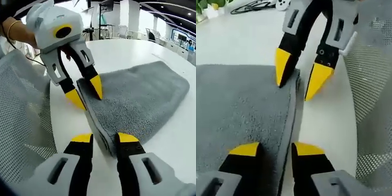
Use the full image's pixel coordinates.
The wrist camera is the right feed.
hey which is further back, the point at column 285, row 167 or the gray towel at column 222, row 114 gray towel at column 222, row 114
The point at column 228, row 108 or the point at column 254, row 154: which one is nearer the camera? point at column 254, row 154
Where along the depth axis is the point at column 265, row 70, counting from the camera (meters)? 0.183
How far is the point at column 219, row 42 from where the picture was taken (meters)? 0.274
